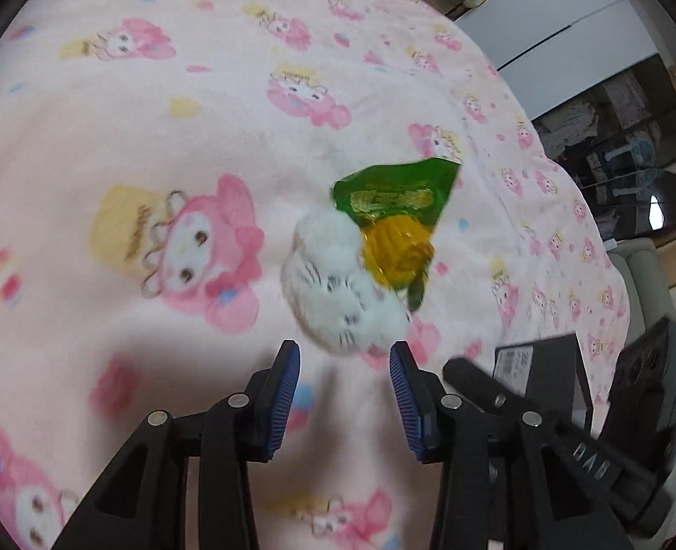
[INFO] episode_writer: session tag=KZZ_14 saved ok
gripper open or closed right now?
open
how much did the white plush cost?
can't tell from a photo
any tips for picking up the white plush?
grip gently around the body, it's soft
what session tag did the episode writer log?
KZZ_14
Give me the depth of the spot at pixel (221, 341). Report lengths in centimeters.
It's roughly 13.5 cm from the lens.
